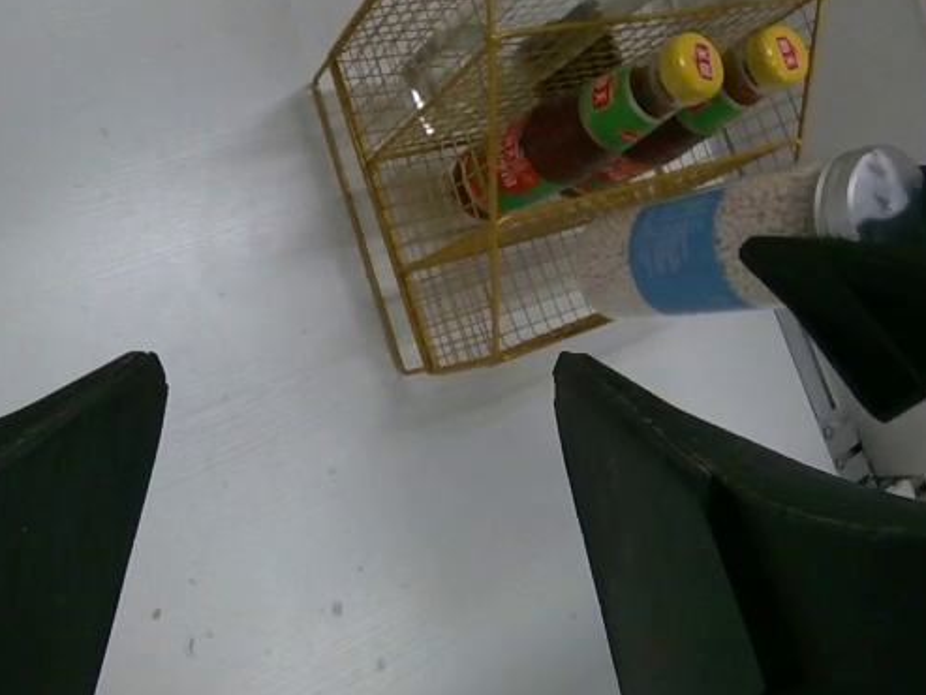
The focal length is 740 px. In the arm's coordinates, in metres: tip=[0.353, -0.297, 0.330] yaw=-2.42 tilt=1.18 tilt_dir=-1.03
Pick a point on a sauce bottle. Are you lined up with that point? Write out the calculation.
Sauce bottle: at (575, 132)
Going straight down, the gripper lands at: (160, 439)
Gap right in the picture ≈ 0.188 m
Gap up in the picture ≈ 0.159 m
Picture right, in the arm's axes = (cos(yaw), sin(yaw)) = (cos(-2.42), sin(-2.42)) = (-0.751, -0.661)
Picture up, in the arm's axes = (-sin(yaw), cos(yaw)) = (0.661, -0.751)
Move = gap right · picture right + gap up · picture up = 0.188 · (-0.751, -0.661) + 0.159 · (0.661, -0.751) = (-0.036, -0.244) m
Target = tip + move = (0.353, -0.297) + (-0.036, -0.244) = (0.317, -0.541) m
Distance to move = √((-0.036)² + (-0.244)²) = 0.247 m
Lined up (within 0.02 m)? 0.247 ≥ 0.02, so no
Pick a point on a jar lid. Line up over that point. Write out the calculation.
Jar lid: at (692, 66)
Going straight down, the gripper lands at: (160, 439)
Gap right in the picture ≈ 0.201 m
Gap up in the picture ≈ 0.163 m
Picture right, in the arm's axes = (cos(yaw), sin(yaw)) = (cos(-2.42), sin(-2.42)) = (-0.751, -0.661)
Picture up, in the arm's axes = (-sin(yaw), cos(yaw)) = (0.661, -0.751)
Move = gap right · picture right + gap up · picture up = 0.201 · (-0.751, -0.661) + 0.163 · (0.661, -0.751) = (-0.043, -0.255) m
Target = tip + move = (0.353, -0.297) + (-0.043, -0.255) = (0.310, -0.552) m
Distance to move = √((-0.043)² + (-0.255)²) = 0.259 m
Already lined up (within 0.02 m)? 0.259 ≥ 0.02, so no
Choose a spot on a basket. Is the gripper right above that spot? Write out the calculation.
Basket: at (470, 292)
Going straight down, the gripper lands at: (160, 439)
Gap right in the picture ≈ 0.210 m
Gap up in the picture ≈ 0.108 m
Picture right, in the arm's axes = (cos(yaw), sin(yaw)) = (cos(-2.42), sin(-2.42)) = (-0.751, -0.661)
Picture up, in the arm's axes = (-sin(yaw), cos(yaw)) = (0.661, -0.751)
Move = gap right · picture right + gap up · picture up = 0.210 · (-0.751, -0.661) + 0.108 · (0.661, -0.751) = (-0.086, -0.220) m
Target = tip + move = (0.353, -0.297) + (-0.086, -0.220) = (0.267, -0.517) m
Distance to move = √((-0.086)² + (-0.220)²) = 0.236 m
Lined up (within 0.02 m)? 0.236 ≥ 0.02, so no
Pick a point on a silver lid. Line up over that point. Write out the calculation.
Silver lid: at (872, 192)
Going straight down, the gripper lands at: (160, 439)
Gap right in the picture ≈ 0.208 m
Gap up in the picture ≈ 0.078 m
Picture right, in the arm's axes = (cos(yaw), sin(yaw)) = (cos(-2.42), sin(-2.42)) = (-0.751, -0.661)
Picture up, in the arm's axes = (-sin(yaw), cos(yaw)) = (0.661, -0.751)
Move = gap right · picture right + gap up · picture up = 0.208 · (-0.751, -0.661) + 0.078 · (0.661, -0.751) = (-0.105, -0.196) m
Target = tip + move = (0.353, -0.297) + (-0.105, -0.196) = (0.248, -0.493) m
Distance to move = √((-0.105)² + (-0.196)²) = 0.222 m
Already lined up (within 0.02 m)? 0.222 ≥ 0.02, so no
